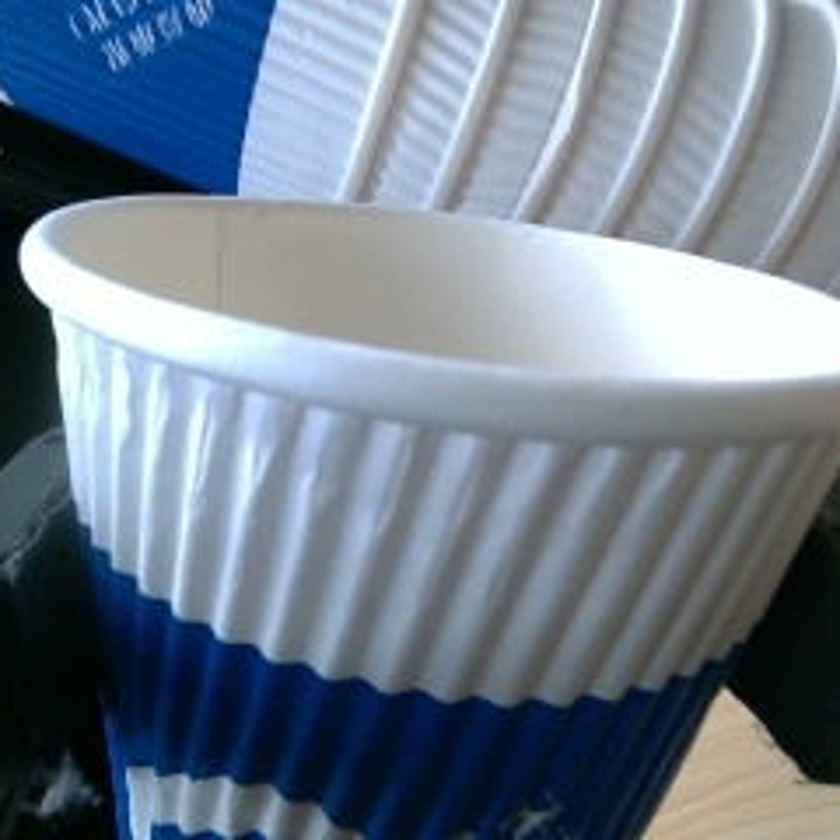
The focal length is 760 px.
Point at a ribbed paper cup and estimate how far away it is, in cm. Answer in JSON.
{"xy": [456, 439], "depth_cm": 4.7}
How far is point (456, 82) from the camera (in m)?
0.130
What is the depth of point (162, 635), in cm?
6.2
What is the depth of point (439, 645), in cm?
5.5
